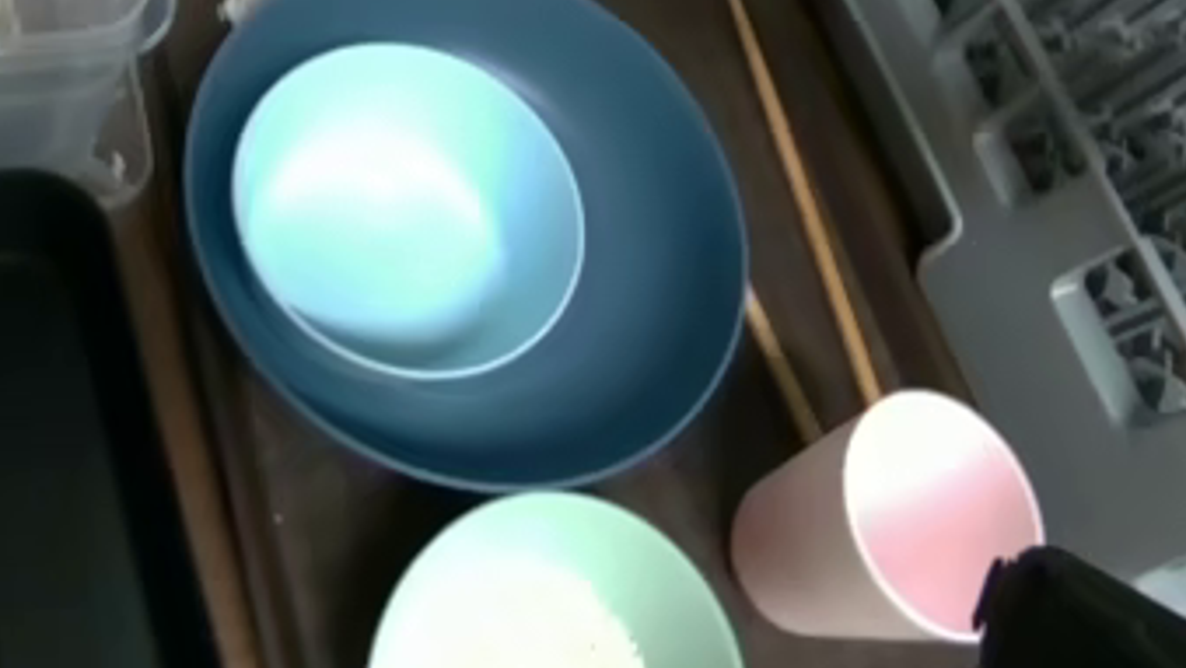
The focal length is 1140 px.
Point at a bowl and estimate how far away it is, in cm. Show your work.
Pixel: (404, 197)
Endpoints: (270, 88), (546, 330)
Size in the image = sqrt((546 - 270)**2 + (330 - 88)**2) = 367 px
Real size ~ 12.3 cm
Distance from the camera = focal length * real size / size in the image = 1140 * 12.3 / 367 = 38.2 cm
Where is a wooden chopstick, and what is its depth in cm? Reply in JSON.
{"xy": [764, 78], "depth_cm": 52.2}
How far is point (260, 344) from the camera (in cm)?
34.0
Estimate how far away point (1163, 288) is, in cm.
41.5
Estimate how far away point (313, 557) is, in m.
0.36
